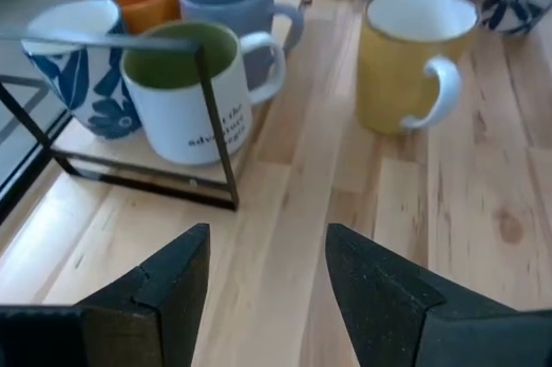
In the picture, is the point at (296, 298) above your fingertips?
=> No
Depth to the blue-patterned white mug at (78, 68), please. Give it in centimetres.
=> 25.7 cm
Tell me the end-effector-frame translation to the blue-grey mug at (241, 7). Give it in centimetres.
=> Left: 1.2 cm, up: 9.5 cm, forward: 22.7 cm
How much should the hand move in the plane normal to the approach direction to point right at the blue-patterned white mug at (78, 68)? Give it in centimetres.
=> Left: 13.5 cm, up: 4.8 cm
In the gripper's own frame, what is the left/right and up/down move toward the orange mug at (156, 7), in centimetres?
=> Left: 8.9 cm, up: 9.8 cm
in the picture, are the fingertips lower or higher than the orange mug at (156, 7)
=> Lower
